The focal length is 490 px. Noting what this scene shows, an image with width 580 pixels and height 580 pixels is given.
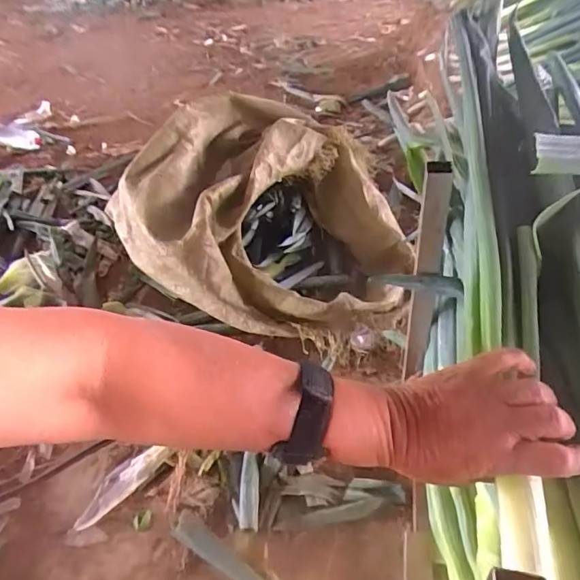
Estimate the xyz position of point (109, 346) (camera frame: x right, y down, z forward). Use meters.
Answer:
(-0.099, 0.031, 0.273)

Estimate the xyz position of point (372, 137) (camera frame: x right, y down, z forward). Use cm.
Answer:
(28.2, -51.9, 168.7)

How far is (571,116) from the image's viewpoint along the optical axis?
532 millimetres

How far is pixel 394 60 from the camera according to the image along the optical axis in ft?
8.263

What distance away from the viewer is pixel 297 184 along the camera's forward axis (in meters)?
1.205

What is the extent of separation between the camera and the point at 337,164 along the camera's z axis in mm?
1178

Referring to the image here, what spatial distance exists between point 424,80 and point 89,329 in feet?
6.226

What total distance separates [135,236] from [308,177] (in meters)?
0.423

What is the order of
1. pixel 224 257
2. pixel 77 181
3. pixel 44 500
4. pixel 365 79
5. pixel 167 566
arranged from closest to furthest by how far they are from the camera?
pixel 167 566, pixel 44 500, pixel 224 257, pixel 77 181, pixel 365 79

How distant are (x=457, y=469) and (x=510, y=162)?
0.341 metres

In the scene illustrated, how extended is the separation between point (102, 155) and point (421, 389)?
188.4 centimetres

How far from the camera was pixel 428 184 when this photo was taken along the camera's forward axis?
0.463 metres

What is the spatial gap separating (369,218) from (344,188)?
116 millimetres

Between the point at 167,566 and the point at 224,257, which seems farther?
the point at 224,257

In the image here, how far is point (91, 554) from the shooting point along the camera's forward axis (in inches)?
27.61

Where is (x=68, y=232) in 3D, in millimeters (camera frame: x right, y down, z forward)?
(-624, -162, 1392)

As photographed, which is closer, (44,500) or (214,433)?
(214,433)

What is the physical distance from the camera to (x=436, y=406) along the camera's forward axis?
33.6 cm

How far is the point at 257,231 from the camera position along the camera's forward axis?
1.089m

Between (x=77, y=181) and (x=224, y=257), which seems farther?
(x=77, y=181)

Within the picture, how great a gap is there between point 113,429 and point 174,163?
0.970m

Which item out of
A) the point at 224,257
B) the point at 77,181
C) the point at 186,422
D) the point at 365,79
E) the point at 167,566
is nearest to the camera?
the point at 186,422

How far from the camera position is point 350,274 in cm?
106.7
